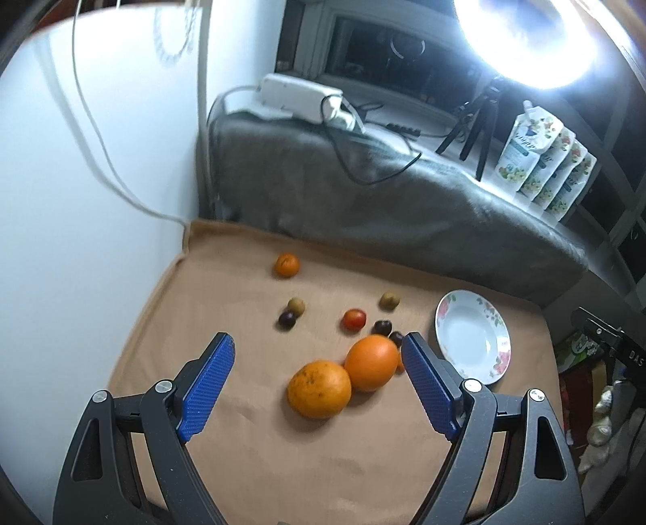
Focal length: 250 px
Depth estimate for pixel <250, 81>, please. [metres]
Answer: Approx. 0.366 m
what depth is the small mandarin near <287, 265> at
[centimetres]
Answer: Approx. 36.6 cm
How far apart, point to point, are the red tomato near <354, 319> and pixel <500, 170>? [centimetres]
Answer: Approx. 49.2 cm
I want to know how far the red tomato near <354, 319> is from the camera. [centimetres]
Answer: Approx. 33.3 cm
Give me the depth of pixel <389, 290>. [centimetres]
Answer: Approx. 39.9 cm
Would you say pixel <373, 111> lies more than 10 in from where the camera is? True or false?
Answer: True
